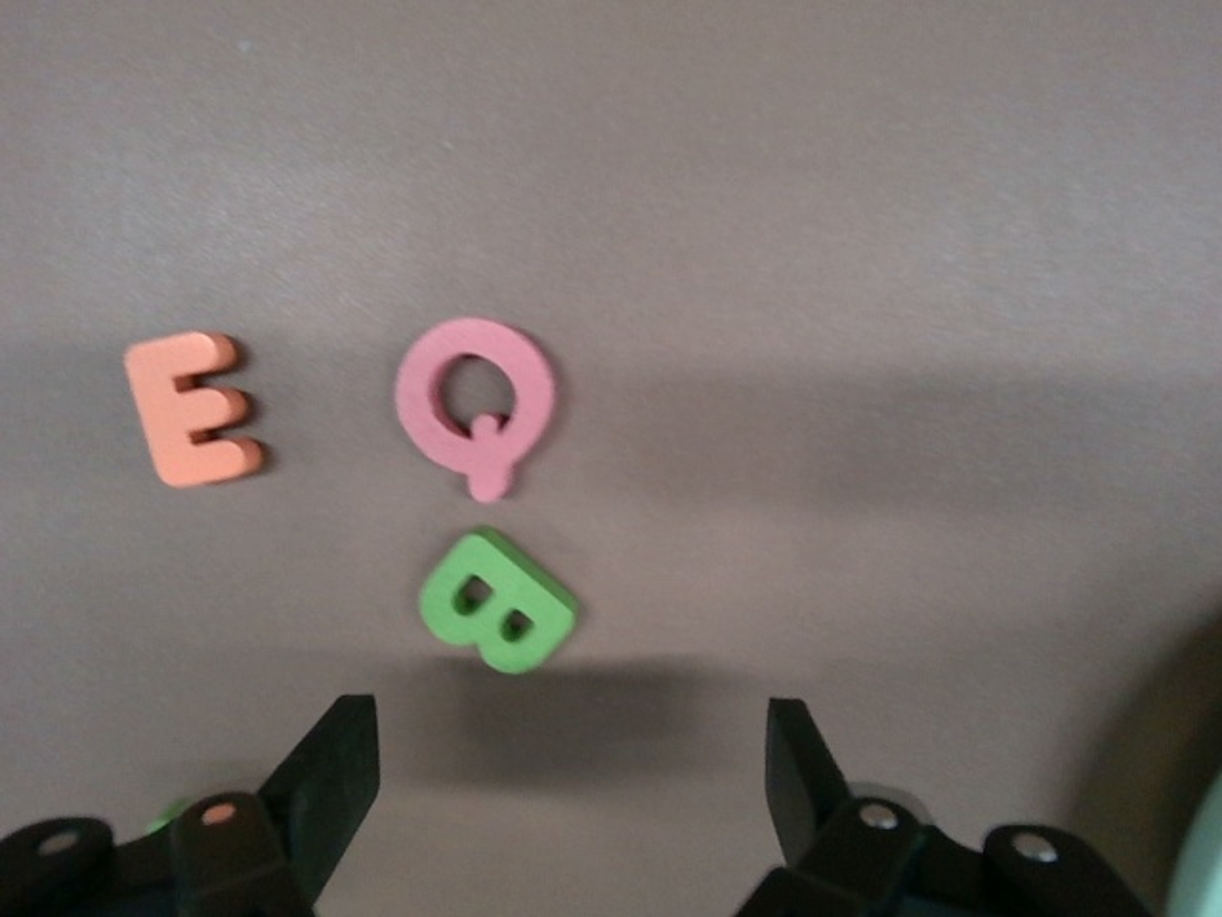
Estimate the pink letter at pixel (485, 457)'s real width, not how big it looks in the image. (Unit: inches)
1.3 inches

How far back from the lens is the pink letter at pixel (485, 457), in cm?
15.9 centimeters

